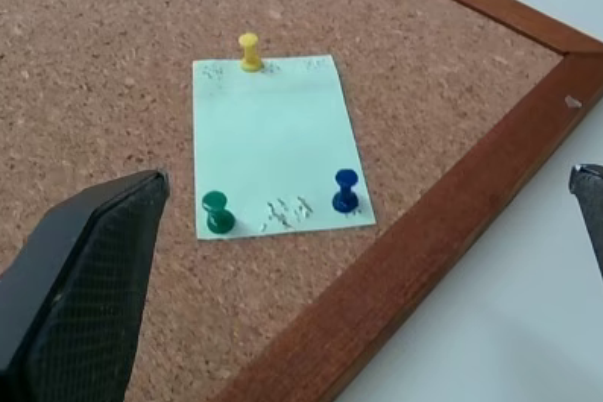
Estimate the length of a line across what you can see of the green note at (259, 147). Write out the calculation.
Real span ≈ 5.1 cm
Edges: (193, 150), (356, 144)
Apparent span = √((356 − 193)² + (150 − 144)²) = 163 px
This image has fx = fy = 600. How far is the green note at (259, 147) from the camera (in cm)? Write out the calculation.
Distance = focal length × real span ÷ apparent span = 600 × 5.1 ÷ 163 = 18.8 cm
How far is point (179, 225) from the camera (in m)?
0.17
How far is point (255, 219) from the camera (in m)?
0.17
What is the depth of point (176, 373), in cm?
13.9
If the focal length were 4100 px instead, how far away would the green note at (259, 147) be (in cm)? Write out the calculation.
Distance = focal length × real span ÷ apparent span = 4100 × 5.1 ÷ 163 = 128.3 cm
